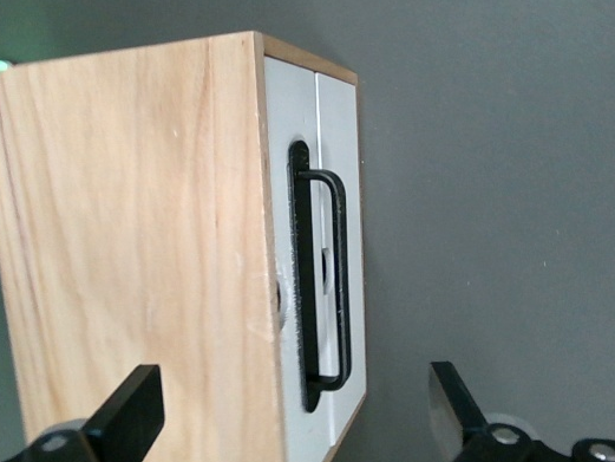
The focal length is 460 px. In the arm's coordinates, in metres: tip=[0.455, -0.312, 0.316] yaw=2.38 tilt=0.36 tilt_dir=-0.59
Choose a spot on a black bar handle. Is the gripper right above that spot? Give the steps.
Black bar handle: at (302, 174)
Going straight down, the gripper lands at: (428, 234)
Gap right in the picture ≈ -0.063 m
Gap up in the picture ≈ 0.069 m
Picture right, in the arm's axes = (cos(yaw), sin(yaw)) = (cos(2.38), sin(2.38)) = (-0.724, 0.690)
Picture up, in the arm's axes = (-sin(yaw), cos(yaw)) = (-0.690, -0.724)
Move = gap right × picture right + gap up × picture up = -0.063 × (-0.724, 0.690) + 0.069 × (-0.690, -0.724) = (-0.002, -0.093) m
Goal = tip + move = (0.455, -0.312) + (-0.002, -0.093) = (0.453, -0.405) m
Length of the move = √((-0.002)² + (-0.093)²) = 0.093 m
Lined up (within 0.02 m)? 0.093 ≥ 0.02, so no
